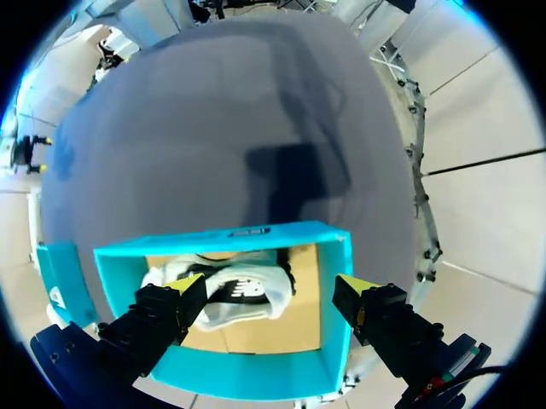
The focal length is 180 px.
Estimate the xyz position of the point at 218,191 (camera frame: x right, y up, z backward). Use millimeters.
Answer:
(-95, 31, -313)

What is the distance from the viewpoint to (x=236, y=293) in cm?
26.2

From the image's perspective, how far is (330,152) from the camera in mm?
308

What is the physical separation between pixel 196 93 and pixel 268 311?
437mm

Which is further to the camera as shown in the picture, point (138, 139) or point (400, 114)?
point (400, 114)

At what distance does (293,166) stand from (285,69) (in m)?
0.231

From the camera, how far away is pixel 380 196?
30.6cm

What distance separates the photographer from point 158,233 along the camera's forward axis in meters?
0.318

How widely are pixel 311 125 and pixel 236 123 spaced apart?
0.142 metres

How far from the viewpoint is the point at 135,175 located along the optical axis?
12.54 inches

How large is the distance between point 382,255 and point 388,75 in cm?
174.7

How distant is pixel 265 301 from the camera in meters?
0.256

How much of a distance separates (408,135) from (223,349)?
1.679 m

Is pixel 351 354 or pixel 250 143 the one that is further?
pixel 351 354

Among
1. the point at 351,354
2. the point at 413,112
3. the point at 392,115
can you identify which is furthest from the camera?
the point at 413,112

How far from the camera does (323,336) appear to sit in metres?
0.283

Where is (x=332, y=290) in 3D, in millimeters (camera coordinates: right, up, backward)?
(87, -119, -230)

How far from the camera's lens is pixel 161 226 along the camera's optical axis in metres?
0.317

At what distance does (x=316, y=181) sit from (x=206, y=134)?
0.229 meters

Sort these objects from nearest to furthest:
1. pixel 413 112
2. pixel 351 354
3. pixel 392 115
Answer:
pixel 392 115, pixel 351 354, pixel 413 112

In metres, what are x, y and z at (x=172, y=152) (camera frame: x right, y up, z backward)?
(-0.201, 0.113, -0.315)

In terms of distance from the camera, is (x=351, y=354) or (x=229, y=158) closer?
(x=229, y=158)

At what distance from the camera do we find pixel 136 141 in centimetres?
31.8
